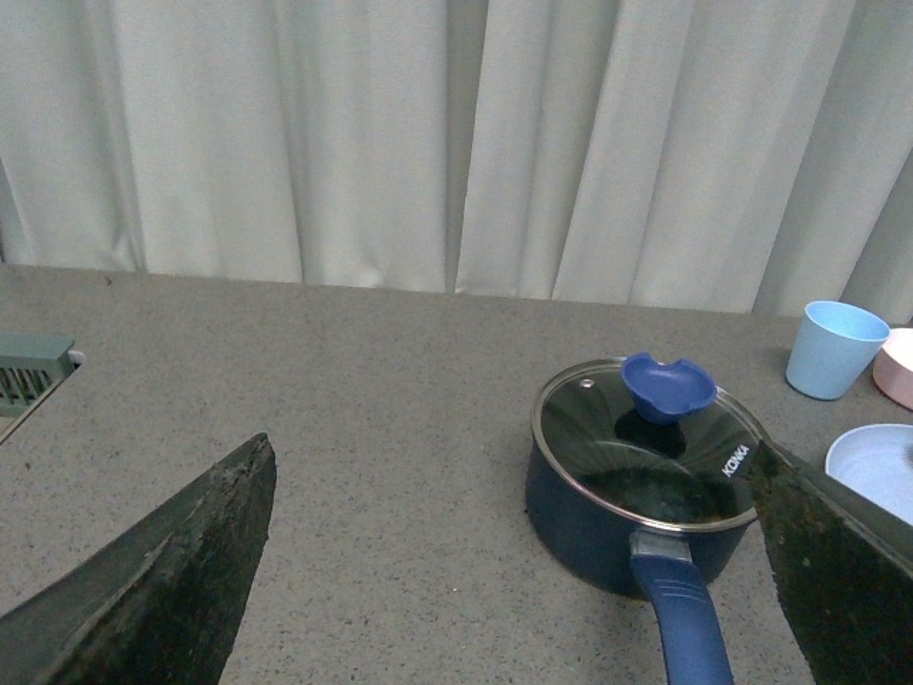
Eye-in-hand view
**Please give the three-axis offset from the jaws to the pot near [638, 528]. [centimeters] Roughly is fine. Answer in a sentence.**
The displacement from the fingertips to the pot in the end-effector frame is 10 cm to the right, 19 cm down and 16 cm forward.

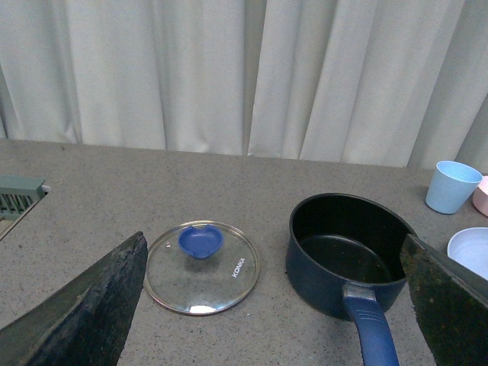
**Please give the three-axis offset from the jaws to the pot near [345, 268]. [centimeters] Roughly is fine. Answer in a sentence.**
The displacement from the fingertips to the pot near [345, 268] in the end-effector frame is 14 cm to the right, 26 cm down and 25 cm forward.

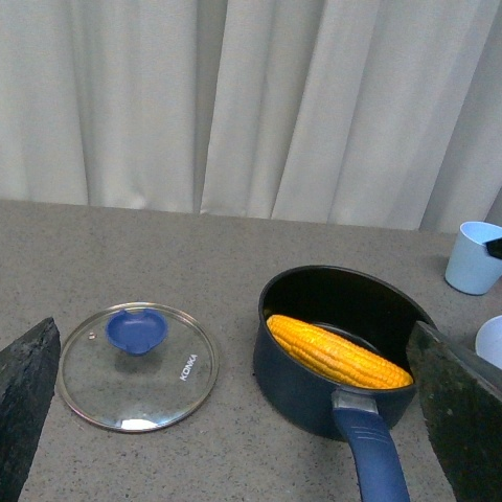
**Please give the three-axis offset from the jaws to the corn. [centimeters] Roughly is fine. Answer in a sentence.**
The displacement from the fingertips to the corn in the end-effector frame is 11 cm to the right, 20 cm down and 21 cm forward.

